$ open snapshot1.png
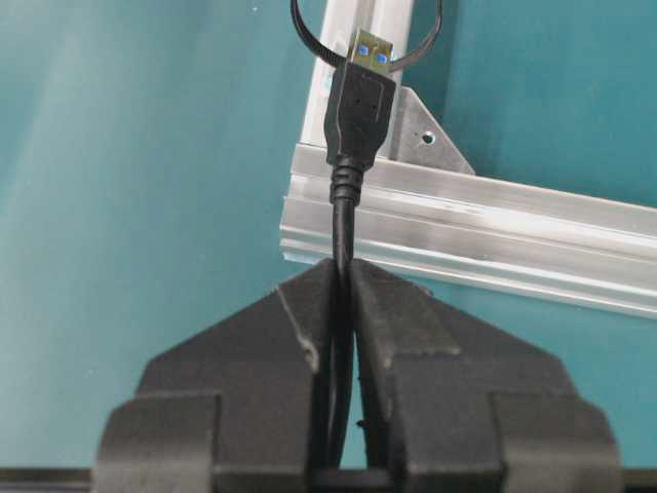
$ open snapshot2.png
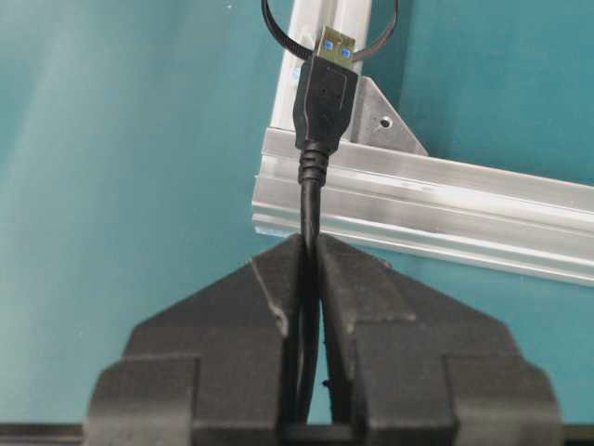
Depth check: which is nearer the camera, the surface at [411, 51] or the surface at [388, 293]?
The surface at [388, 293] is closer to the camera.
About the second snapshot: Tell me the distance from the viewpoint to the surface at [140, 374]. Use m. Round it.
0.08m, roughly.
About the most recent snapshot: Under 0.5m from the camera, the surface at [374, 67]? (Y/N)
Y
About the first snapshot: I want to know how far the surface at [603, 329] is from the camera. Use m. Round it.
I'd say 0.23m.
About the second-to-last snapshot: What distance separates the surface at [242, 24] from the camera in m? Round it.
It's roughly 0.26m from the lens.
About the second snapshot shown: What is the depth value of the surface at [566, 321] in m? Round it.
0.23m.
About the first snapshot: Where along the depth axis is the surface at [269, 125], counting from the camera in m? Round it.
0.25m, roughly.
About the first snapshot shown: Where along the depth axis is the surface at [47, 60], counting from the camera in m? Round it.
Approximately 0.25m.
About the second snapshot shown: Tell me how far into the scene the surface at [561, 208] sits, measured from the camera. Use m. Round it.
I'd estimate 0.22m.
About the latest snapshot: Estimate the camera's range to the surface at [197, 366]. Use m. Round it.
That's 0.08m.
